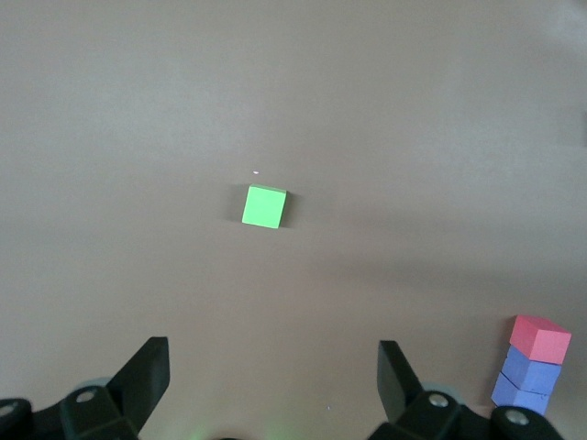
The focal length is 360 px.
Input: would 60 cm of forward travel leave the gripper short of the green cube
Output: no
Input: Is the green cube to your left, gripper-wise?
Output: yes
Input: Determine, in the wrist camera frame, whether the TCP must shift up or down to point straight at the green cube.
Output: up
